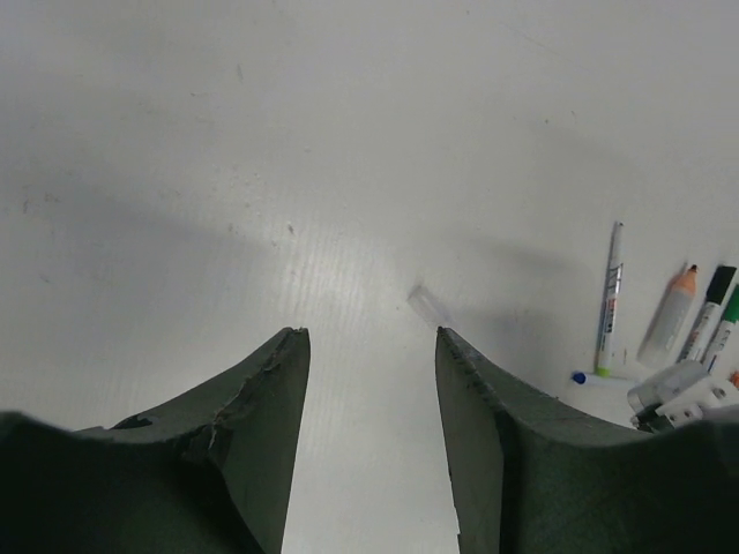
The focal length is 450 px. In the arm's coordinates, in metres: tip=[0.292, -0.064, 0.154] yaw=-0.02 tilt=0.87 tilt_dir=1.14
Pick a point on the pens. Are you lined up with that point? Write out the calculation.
Pens: pixel (609, 294)
Where the gripper would land if lowered vertically: (277, 289)
Offset right in the image ≈ 0.277 m
Offset up in the image ≈ -0.017 m
Image right, in the arm's axes = (cos(yaw), sin(yaw)) = (cos(-0.02), sin(-0.02)) = (1.000, -0.020)
Image up, in the arm's axes = (-sin(yaw), cos(yaw)) = (0.020, 1.000)
Move = offset right * image right + offset up * image up = 0.277 * (1.000, -0.020) + (-0.017) * (0.020, 1.000) = (0.277, -0.023) m
New position = tip + move = (0.292, -0.064) + (0.277, -0.023) = (0.569, -0.087) m
Distance to move = sqrt(0.277^2 + (-0.023)^2) = 0.278 m
Lined up (within 0.02 m)? 0.278 >= 0.02, so no
